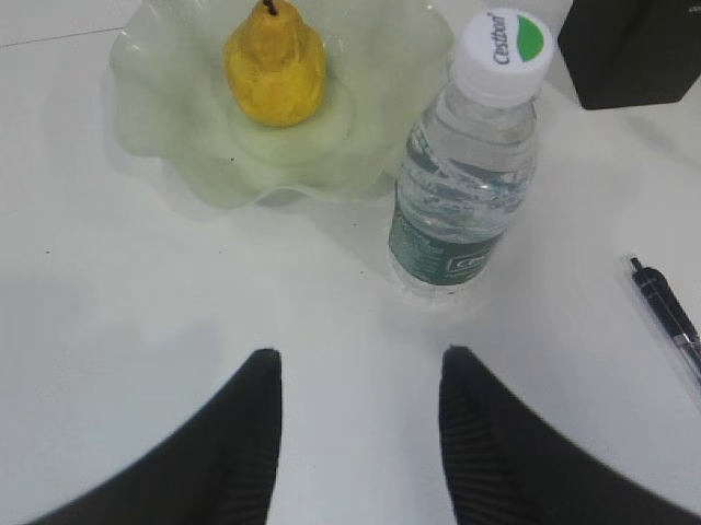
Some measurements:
- If this photo were rotated 90 degrees counterclockwise, would the yellow pear be below or above the bottle at [468, 164]?
= below
- Which way, left or right in the image, would the bottle at [468, 164] be shoved if the yellow pear were pushed straight into it?
= right
- Suppose a depth sensor's output is colored so far things are bright and near things are dark. Which of the bottle at [468, 164] or the yellow pear shows up brighter?
= the yellow pear
- A laser rangefinder at the camera fires one pulse that strikes both the bottle at [468, 164] and the yellow pear. Does the reflection off the bottle at [468, 164] come back later?
= no
- If you crop this photo a little at a time from the bottom edge, which of the bottle at [468, 164] or the yellow pear gets cut off first?
= the bottle
